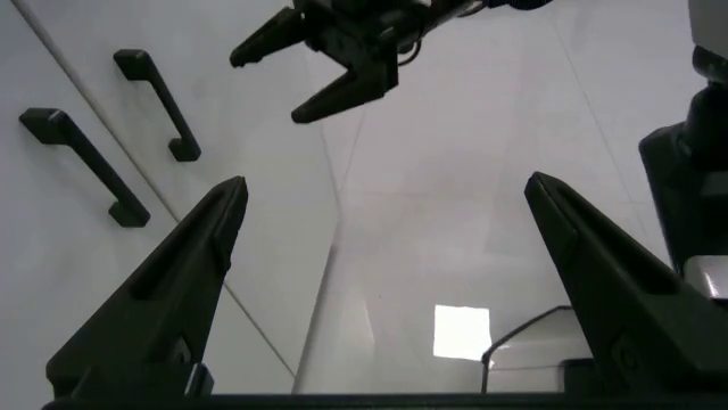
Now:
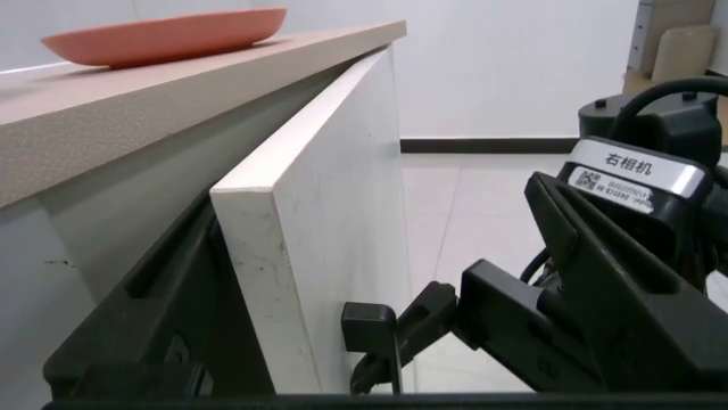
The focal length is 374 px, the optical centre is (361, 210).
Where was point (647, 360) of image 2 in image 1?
on the gripper
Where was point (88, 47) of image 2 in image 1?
out of view
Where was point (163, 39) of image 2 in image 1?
out of view
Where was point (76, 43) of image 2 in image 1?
out of view
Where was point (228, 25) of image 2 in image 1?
out of view
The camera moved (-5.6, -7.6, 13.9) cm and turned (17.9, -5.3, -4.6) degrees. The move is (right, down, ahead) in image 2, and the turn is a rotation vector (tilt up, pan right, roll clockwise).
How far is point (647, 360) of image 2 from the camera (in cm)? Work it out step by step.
Match in image 1: it moves with the camera, so can't triangulate
Depth by eye ~ 7.6 cm
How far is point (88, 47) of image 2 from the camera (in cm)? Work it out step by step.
Match in image 1: out of view, so can't triangulate
Depth by eye ~ 16.4 cm
